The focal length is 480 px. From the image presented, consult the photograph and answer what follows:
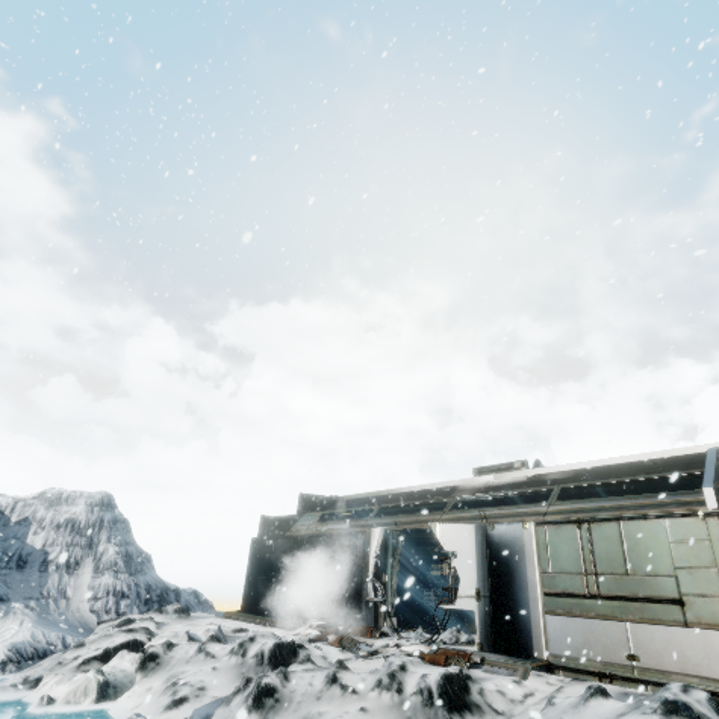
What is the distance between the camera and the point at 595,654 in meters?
9.57

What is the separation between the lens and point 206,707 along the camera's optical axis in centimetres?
1077

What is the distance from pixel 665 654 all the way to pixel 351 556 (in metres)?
9.75

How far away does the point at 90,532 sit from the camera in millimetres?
22601

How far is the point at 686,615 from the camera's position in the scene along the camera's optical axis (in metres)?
8.46

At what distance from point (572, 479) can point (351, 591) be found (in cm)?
785

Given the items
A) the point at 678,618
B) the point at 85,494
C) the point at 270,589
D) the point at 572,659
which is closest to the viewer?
the point at 678,618

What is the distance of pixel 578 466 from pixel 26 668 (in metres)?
16.7

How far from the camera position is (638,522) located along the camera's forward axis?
945cm

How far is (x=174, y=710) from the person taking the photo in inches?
422

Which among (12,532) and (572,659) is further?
(12,532)

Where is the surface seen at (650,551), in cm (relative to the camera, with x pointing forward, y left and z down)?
(916, -564, 370)

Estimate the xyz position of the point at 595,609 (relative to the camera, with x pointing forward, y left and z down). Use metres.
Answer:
(9.76, -4.79, 5.00)

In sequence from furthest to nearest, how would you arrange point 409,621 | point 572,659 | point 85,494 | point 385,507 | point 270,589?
1. point 85,494
2. point 409,621
3. point 270,589
4. point 385,507
5. point 572,659

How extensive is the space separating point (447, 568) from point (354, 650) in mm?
11563

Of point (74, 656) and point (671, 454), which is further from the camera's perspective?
point (74, 656)

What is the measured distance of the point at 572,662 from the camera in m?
9.89

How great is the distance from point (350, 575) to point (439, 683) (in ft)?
25.6

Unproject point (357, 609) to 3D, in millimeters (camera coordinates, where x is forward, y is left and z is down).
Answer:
(15820, -100, 7698)

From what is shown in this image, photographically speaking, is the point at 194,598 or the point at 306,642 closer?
the point at 306,642

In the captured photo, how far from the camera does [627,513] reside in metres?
9.94

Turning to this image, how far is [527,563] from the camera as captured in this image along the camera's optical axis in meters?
11.4

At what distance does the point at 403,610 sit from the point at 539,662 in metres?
13.6
